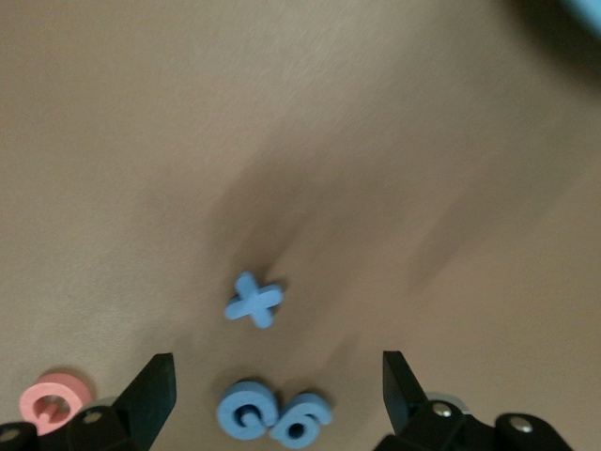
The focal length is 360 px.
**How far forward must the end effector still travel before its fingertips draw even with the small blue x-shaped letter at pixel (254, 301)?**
Something like 2.1 cm.

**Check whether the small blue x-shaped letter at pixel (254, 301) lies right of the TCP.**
No.

